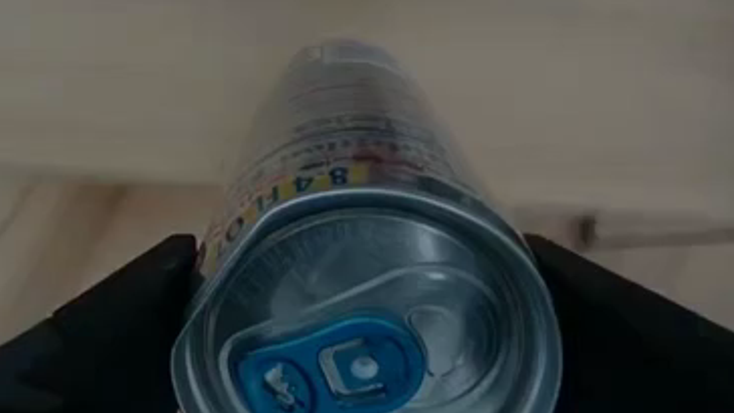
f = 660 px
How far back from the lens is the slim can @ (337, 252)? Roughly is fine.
8 cm
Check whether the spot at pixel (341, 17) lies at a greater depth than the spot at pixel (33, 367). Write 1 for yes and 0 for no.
1
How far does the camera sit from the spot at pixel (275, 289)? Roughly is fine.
9 cm
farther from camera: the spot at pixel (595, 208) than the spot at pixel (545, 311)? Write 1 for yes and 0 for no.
1
